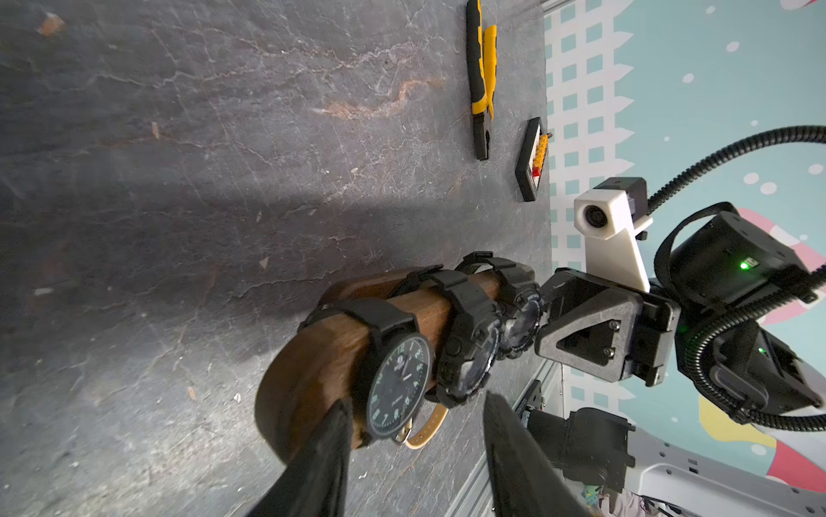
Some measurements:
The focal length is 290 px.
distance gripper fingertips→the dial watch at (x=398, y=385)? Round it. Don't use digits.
two centimetres

